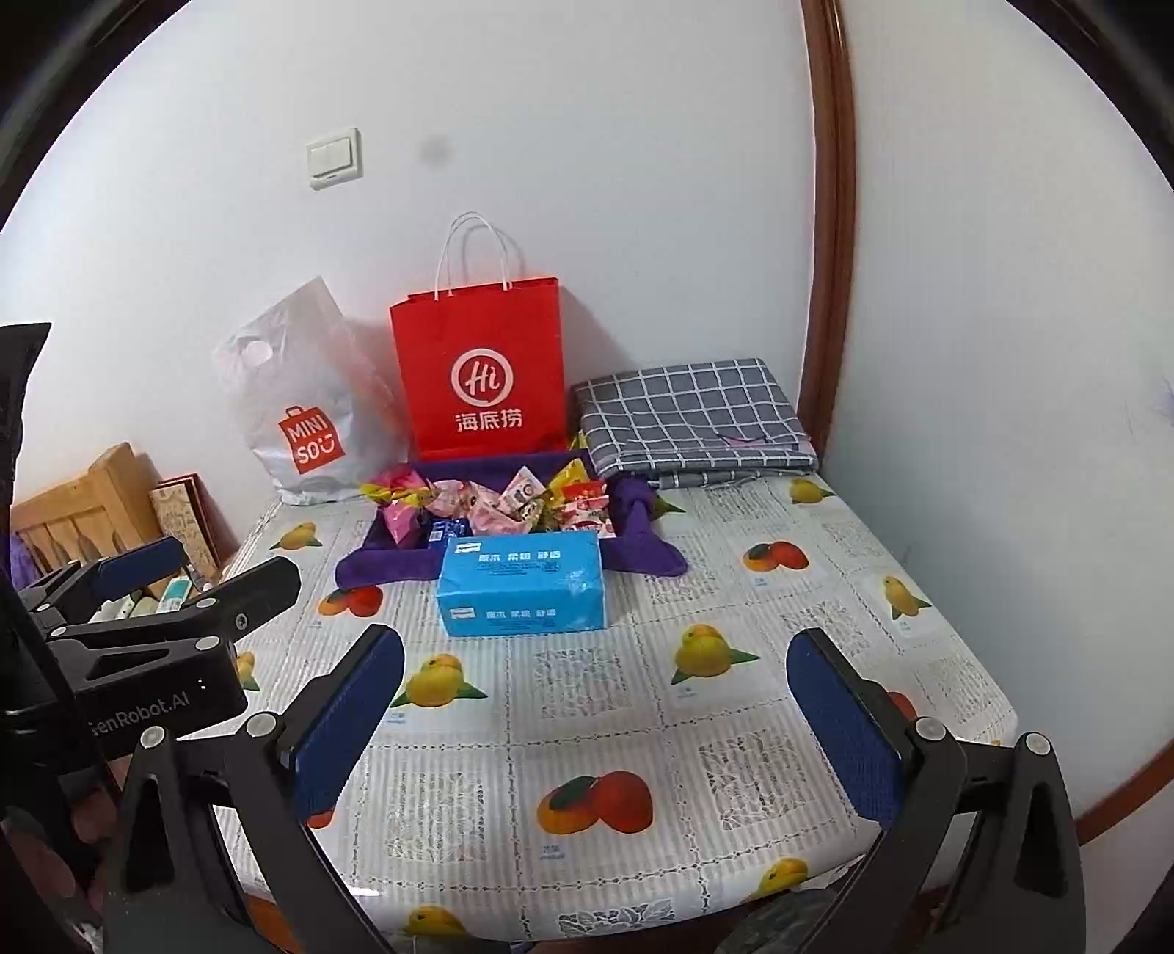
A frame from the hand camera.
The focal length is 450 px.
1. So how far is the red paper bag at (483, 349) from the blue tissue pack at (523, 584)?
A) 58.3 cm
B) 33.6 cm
B
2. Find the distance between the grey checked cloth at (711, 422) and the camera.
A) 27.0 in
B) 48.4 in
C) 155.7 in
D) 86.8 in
A
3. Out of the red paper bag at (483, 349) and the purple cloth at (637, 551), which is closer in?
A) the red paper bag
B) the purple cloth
B
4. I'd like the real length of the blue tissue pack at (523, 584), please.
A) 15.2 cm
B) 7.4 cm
A
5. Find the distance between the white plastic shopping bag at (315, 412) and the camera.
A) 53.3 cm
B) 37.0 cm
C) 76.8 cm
A
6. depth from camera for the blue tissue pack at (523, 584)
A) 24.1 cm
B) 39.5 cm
B
